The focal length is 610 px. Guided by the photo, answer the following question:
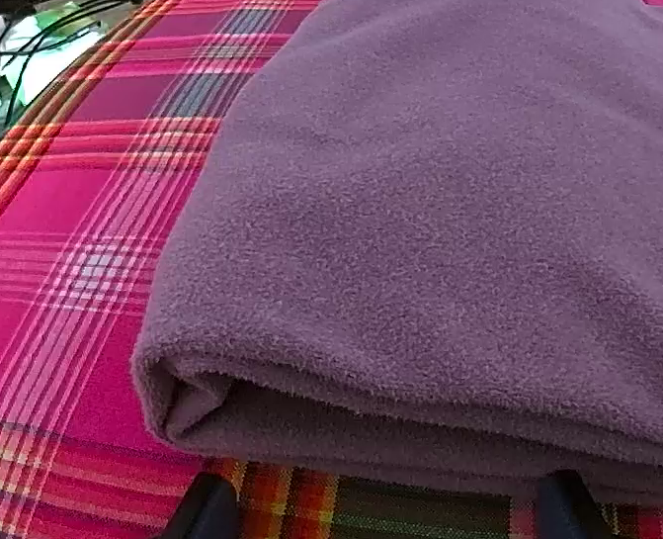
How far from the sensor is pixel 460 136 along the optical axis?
0.121m

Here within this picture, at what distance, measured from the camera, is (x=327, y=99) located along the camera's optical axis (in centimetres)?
14.3

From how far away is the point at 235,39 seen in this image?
281 millimetres

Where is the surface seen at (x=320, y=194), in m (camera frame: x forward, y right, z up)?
(0.111, -0.002, 0.014)

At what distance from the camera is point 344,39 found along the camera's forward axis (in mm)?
169

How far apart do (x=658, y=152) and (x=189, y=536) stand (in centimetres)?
12.7

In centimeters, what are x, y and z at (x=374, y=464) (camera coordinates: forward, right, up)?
(11.5, 0.8, -3.8)

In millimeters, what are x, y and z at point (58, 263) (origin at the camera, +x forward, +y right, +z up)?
(178, -86, 3)

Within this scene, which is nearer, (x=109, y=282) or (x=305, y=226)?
(x=305, y=226)

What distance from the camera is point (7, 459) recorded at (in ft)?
0.430

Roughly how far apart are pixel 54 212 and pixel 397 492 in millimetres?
149

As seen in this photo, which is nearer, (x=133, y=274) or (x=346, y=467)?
(x=346, y=467)

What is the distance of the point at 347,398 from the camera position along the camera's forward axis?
0.090 metres

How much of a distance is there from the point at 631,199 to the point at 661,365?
0.130ft

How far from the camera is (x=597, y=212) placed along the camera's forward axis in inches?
4.24

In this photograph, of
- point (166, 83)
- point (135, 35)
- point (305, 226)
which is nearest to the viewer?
point (305, 226)

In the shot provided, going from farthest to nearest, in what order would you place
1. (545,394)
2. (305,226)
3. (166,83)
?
(166,83) > (305,226) > (545,394)

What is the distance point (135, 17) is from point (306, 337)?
29.9cm

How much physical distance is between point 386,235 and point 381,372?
0.084ft

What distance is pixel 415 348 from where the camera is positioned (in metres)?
0.089

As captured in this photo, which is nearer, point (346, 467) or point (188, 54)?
point (346, 467)

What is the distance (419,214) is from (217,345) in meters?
0.042

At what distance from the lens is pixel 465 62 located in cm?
14.7
